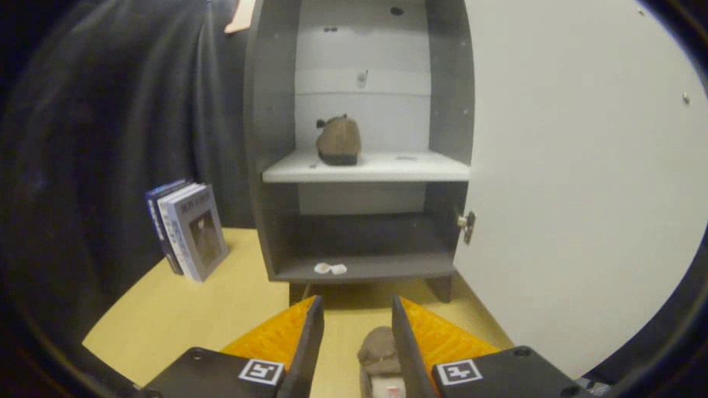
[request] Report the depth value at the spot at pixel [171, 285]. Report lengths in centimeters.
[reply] I'd say 46.2 centimeters.
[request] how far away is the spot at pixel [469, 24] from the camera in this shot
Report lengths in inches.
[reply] I'd say 11.9 inches.
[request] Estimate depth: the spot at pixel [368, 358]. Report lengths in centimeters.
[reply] It's about 31.1 centimeters away.
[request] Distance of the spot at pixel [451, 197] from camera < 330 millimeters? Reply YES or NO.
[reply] NO
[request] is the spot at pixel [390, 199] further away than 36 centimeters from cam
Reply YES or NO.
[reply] YES
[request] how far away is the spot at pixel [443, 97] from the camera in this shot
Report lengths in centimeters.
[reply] It's roughly 48.5 centimeters from the lens.
